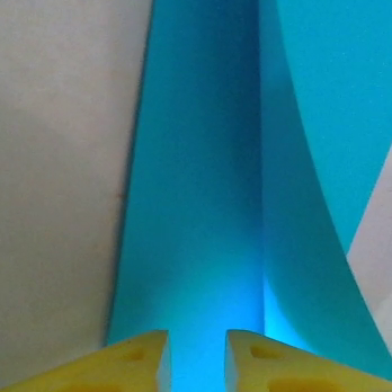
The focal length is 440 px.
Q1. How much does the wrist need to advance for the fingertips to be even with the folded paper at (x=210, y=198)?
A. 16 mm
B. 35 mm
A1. A.

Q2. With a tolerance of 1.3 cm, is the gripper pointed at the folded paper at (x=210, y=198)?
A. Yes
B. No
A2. B.

